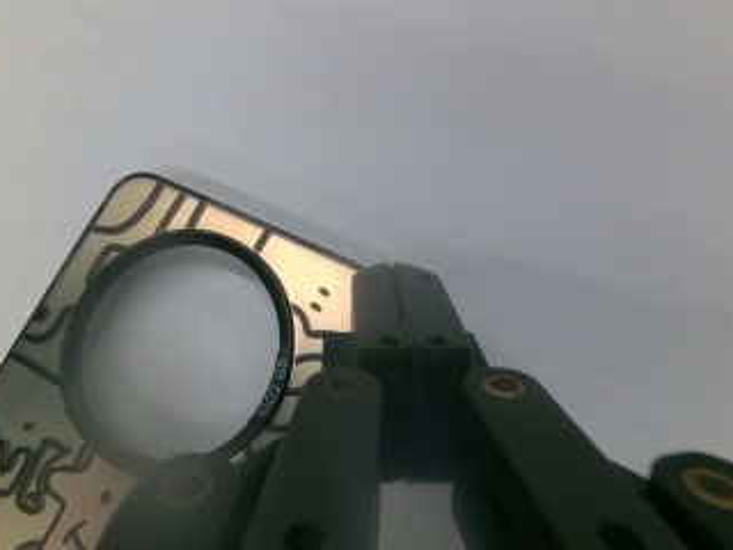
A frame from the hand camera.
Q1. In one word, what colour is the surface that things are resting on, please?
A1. White

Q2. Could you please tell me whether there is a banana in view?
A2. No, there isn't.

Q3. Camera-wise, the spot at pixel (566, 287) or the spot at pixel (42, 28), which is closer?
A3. The spot at pixel (566, 287) is closer.

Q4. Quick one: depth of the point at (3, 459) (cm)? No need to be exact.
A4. About 10 centimetres from the camera.

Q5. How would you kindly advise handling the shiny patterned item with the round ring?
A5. Grip it gently by its edge so the shiny finish doesn't get scratched.

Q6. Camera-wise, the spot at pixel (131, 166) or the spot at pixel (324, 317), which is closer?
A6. The spot at pixel (324, 317) is closest.

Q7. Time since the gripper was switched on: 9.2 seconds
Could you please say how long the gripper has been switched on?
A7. 9.2 seconds

